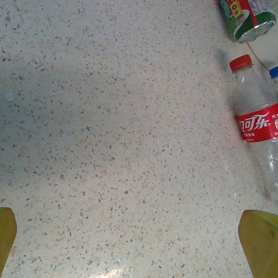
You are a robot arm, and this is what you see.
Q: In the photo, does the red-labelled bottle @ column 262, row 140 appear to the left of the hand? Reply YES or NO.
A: NO
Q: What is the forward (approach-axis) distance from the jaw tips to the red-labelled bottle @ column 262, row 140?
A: 22.8 cm
